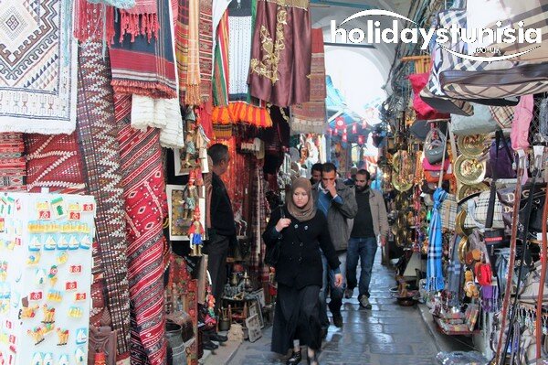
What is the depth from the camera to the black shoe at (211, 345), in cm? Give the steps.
Edges: (202, 344), (218, 347)
Actual span across the line of sight ≈ 15.5 cm
Span in pixels = sqrt((218 - 202)^2 + (347 - 344)^2) = 16 px
Focal length ≈ 650 px
Distance = focal length * actual span / span in pixels = 650 * 15.5 / 16 = 629.7 cm
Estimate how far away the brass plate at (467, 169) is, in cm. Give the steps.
Edges: (453, 169), (486, 169)
Actual span across the line of sight ≈ 28.1 cm
Span in pixels = 486 - 453 = 33 px
Distance = focal length * actual span / span in pixels = 650 * 28.1 / 33 = 553.5 cm
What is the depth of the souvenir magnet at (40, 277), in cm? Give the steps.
Edges: (41, 268), (39, 286)
Actual span across the line of sight ≈ 7.6 cm
Span in pixels = sqrt((41 - 39)^2 + (286 - 268)^2) = 18 px
Distance = focal length * actual span / span in pixels = 650 * 7.6 / 18 = 274.4 cm
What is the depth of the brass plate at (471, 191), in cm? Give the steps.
Edges: (456, 197), (489, 183)
Actual span across the line of sight ≈ 30.4 cm
Span in pixels = sqrt((489 - 456)^2 + (197 - 183)^2) = 36 px
Distance = focal length * actual span / span in pixels = 650 * 30.4 / 36 = 548.9 cm
